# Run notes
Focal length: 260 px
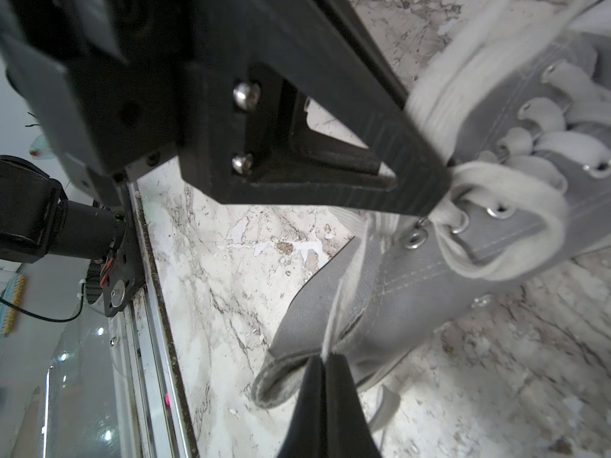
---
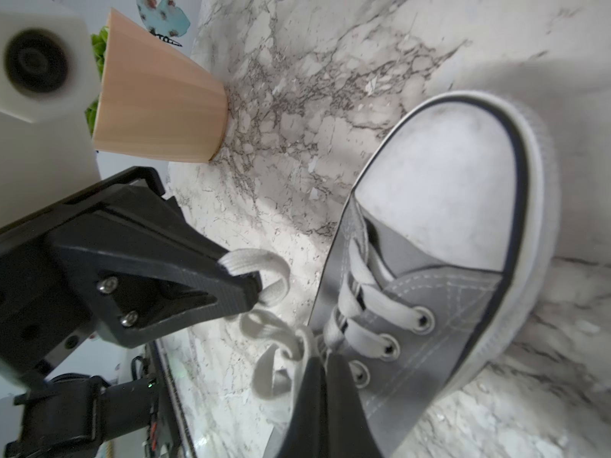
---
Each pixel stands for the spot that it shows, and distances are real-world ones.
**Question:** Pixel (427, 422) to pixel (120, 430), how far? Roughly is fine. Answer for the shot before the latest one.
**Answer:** ~30 cm

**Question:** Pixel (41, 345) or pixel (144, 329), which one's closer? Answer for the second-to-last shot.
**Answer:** pixel (144, 329)

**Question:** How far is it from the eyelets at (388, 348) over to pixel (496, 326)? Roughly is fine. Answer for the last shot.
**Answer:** ~4 cm

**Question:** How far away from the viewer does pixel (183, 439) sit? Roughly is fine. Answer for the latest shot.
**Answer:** ~34 cm

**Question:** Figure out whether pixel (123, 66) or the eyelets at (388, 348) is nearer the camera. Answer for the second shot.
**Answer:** the eyelets at (388, 348)

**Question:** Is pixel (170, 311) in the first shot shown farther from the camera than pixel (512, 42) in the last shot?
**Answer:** yes

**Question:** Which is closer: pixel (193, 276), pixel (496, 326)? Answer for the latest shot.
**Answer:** pixel (496, 326)

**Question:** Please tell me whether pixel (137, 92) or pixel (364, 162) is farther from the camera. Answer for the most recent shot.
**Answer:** pixel (137, 92)

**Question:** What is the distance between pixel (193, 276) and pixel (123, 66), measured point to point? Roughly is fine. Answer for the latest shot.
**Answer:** ~24 cm

